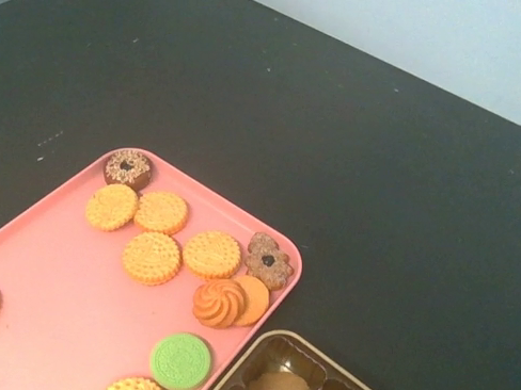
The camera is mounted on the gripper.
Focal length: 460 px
Planning a pinch grasp: is the orange cookie at (210, 249) narrower than the 8 centimetres finger gap? Write 1 for yes and 0 for no. Answer: 1
What's the range from the camera to the orange cookie at (210, 249) in centimetres? Answer: About 38 centimetres.
